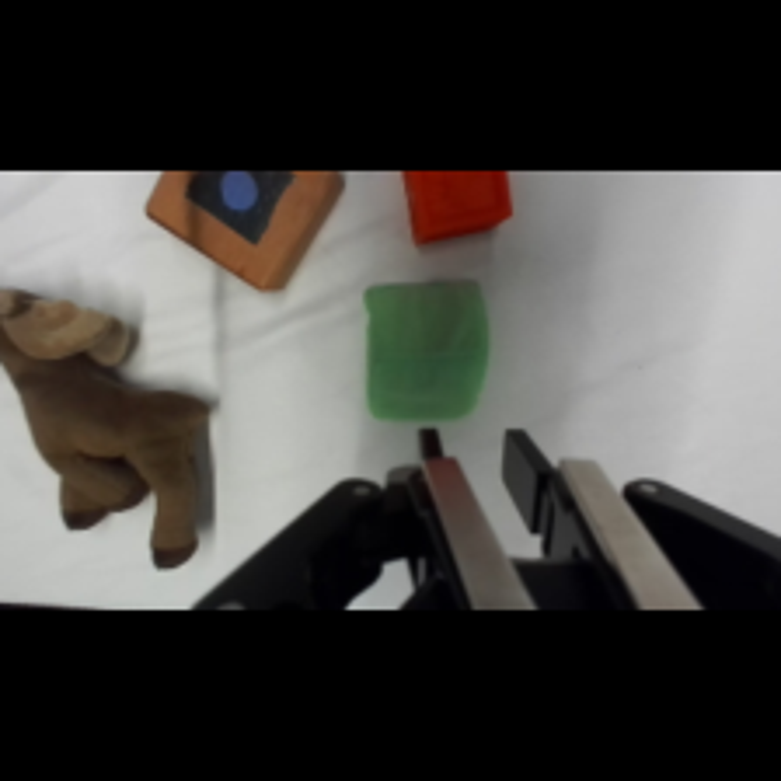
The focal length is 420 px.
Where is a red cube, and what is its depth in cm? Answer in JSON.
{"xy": [444, 203], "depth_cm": 24.6}
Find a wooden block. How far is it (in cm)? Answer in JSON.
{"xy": [259, 224], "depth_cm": 26.3}
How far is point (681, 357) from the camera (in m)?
0.322
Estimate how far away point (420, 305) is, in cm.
28.7
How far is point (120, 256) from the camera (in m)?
0.302
